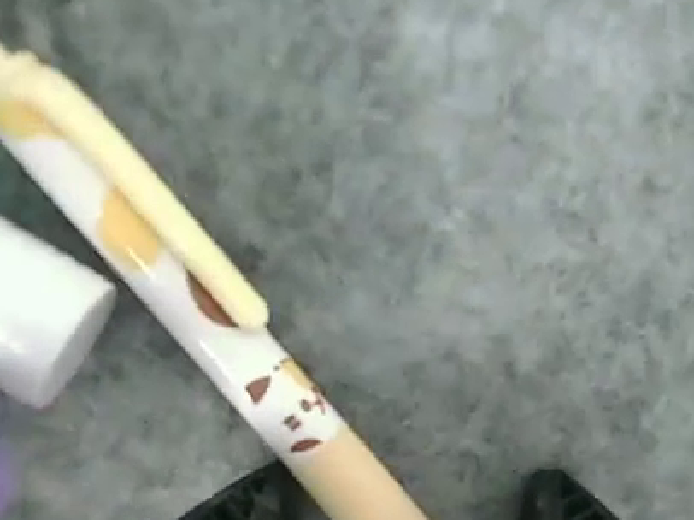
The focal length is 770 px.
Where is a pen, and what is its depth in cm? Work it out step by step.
Pixel: (62, 139)
Opposite edges: (207, 374), (265, 324)
Apparent size = sqrt((265 - 207)^2 + (374 - 324)^2) = 77 px
True size ≈ 1.1 cm
Distance = focal length * true size / apparent size = 770 * 1.1 / 77 = 11.0 cm
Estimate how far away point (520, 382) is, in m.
0.117
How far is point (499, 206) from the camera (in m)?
0.111
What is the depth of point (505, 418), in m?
0.118
